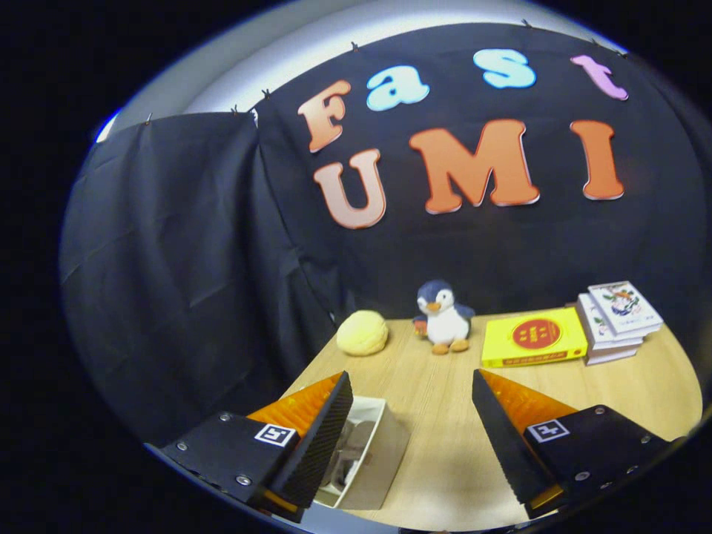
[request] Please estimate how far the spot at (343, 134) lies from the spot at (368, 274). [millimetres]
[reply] about 689 millimetres
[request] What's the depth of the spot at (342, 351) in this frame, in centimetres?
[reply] about 78.6 centimetres
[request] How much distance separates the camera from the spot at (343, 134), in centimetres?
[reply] about 84.7 centimetres
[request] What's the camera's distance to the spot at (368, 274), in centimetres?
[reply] about 105.4 centimetres
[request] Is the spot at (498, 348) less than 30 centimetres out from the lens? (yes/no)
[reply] no
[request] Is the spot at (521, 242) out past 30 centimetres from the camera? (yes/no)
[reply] yes
